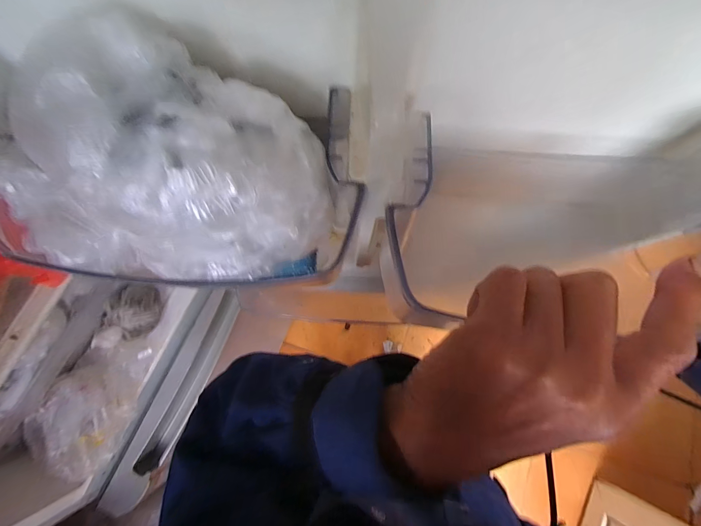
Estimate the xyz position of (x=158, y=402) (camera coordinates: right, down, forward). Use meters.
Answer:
(-0.386, 0.281, 0.625)

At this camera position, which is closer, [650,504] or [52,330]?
[52,330]

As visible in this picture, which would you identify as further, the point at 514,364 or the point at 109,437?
the point at 109,437

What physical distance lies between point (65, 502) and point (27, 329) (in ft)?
1.096

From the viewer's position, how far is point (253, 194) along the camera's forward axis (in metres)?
0.145

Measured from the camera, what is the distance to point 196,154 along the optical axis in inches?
5.15

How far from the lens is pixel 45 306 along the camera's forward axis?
438 millimetres

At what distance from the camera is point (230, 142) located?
13.7cm

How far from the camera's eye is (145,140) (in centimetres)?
12.8

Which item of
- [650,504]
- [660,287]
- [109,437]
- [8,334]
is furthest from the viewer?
[650,504]

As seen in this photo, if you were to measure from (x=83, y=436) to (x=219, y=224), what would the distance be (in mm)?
633

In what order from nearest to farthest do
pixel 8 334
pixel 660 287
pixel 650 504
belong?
pixel 660 287 < pixel 8 334 < pixel 650 504

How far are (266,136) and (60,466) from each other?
691 mm

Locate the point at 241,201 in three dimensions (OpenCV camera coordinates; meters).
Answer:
(-0.050, -0.028, 0.143)

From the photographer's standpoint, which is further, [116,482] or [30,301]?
[116,482]

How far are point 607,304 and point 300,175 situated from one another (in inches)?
6.04

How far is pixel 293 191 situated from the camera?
6.27 inches

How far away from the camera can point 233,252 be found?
6.38 inches

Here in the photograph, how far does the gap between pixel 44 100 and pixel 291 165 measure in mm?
97

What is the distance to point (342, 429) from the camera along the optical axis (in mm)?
202

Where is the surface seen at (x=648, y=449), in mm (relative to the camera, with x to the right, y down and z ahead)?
(1029, 645, 1074)

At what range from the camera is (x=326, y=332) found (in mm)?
1282

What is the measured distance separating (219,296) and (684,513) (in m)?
1.519
